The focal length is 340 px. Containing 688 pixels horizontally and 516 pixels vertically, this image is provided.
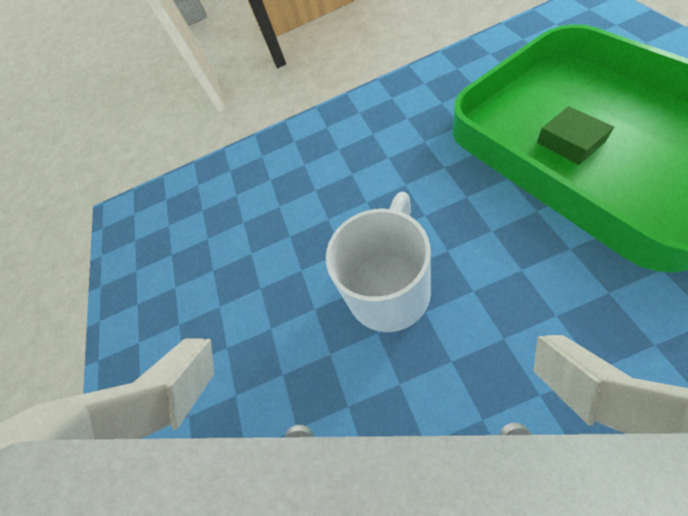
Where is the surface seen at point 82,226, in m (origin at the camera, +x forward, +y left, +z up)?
(1.397, 1.069, 0.127)

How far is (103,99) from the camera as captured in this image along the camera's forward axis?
1.85 metres

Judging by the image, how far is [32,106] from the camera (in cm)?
200.4

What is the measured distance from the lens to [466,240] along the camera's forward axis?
1.068ft

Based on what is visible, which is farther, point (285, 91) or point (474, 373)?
point (285, 91)

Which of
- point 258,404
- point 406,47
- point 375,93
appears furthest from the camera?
point 406,47

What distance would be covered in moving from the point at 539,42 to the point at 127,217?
54.2 cm

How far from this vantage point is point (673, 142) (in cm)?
32.2

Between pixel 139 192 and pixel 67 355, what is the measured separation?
0.98 meters

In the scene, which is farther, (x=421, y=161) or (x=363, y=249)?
(x=421, y=161)

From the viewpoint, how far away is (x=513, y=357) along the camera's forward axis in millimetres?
269

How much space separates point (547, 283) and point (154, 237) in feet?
1.41

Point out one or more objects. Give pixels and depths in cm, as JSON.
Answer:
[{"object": "tray", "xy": [617, 167], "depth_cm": 32.3}, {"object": "block", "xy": [574, 135], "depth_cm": 32.7}, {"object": "mug", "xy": [382, 267], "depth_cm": 32.7}]

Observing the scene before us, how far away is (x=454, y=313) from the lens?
0.30m

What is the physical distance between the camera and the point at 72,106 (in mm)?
1895

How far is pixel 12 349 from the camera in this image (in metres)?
1.18

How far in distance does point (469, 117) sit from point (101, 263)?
474 millimetres

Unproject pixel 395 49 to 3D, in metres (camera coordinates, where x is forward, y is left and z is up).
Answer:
(1.490, -0.223, 0.911)
